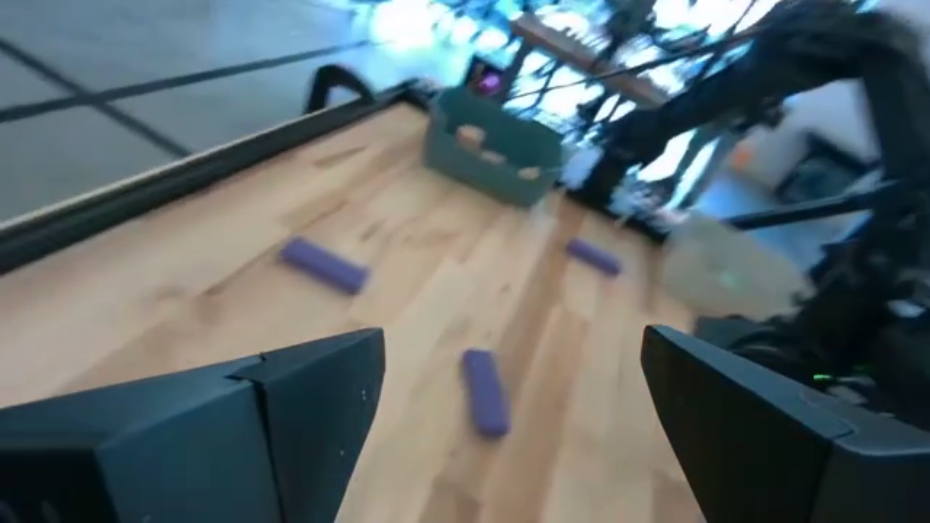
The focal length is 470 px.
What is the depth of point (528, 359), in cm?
45.1
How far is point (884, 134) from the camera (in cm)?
34.8
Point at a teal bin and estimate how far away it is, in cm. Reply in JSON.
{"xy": [520, 140], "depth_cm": 73.1}
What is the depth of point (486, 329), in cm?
45.9
